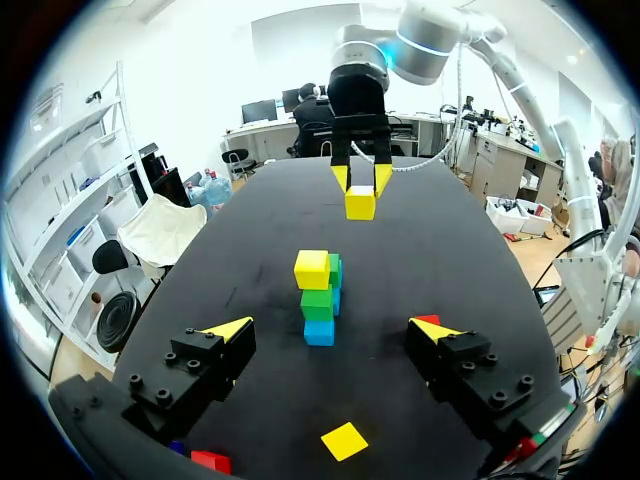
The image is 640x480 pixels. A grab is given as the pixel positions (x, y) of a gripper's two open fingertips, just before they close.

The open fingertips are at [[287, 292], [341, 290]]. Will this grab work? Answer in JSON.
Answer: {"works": true}

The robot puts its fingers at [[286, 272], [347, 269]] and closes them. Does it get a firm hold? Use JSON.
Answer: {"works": true}

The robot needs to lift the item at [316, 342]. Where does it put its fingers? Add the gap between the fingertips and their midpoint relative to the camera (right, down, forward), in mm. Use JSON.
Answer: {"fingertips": [[289, 295], [340, 293]], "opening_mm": 54, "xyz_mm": [-16, 52, 215]}

